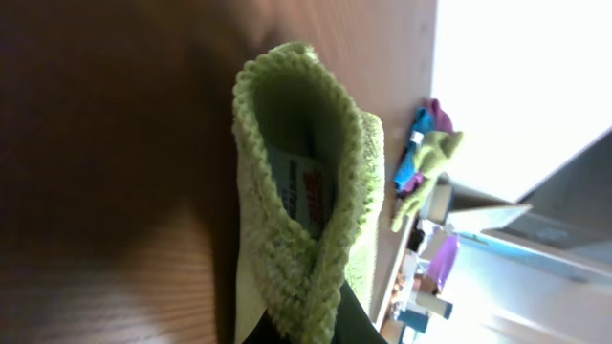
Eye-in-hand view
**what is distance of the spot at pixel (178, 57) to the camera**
around 0.089 m

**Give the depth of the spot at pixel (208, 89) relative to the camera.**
around 0.103 m

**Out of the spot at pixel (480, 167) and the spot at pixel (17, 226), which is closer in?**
the spot at pixel (17, 226)

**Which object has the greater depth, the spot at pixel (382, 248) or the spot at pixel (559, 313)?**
the spot at pixel (559, 313)

